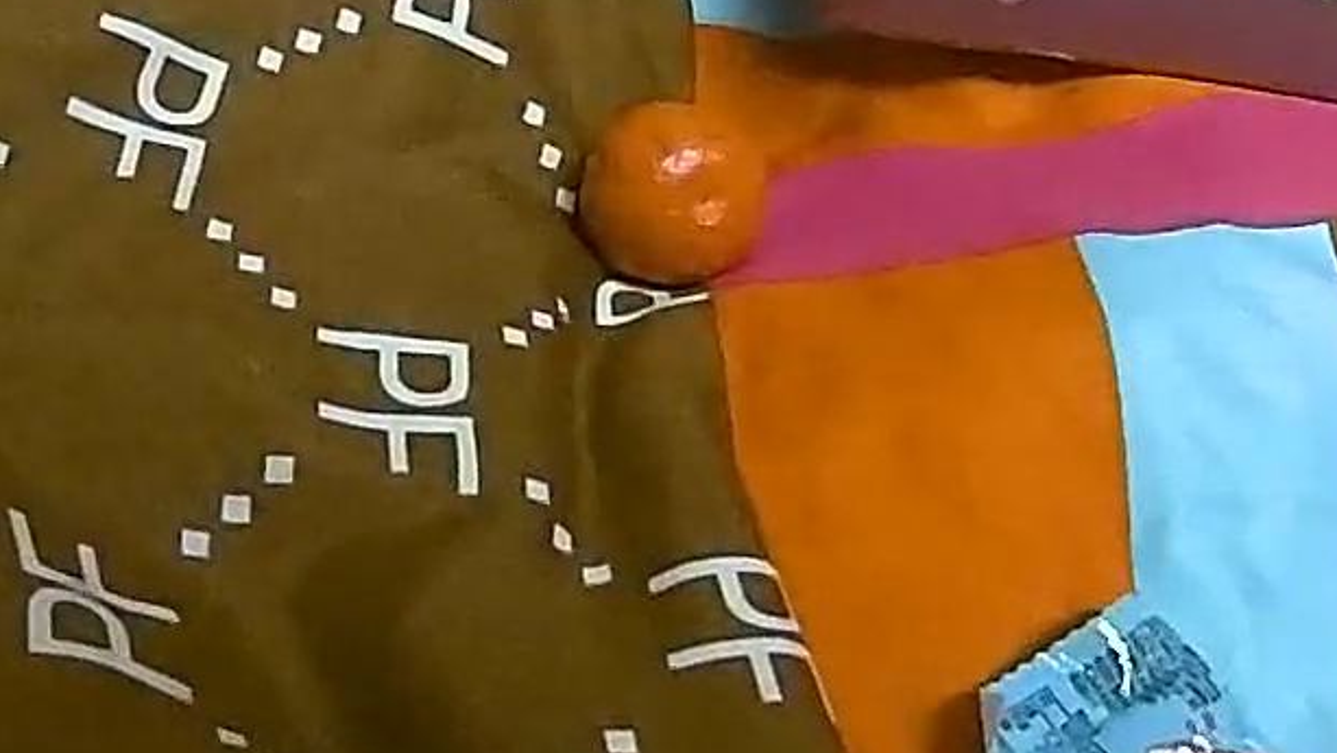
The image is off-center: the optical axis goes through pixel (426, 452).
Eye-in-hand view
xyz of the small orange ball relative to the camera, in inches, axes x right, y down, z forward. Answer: (1.9, -2.2, 12.0)
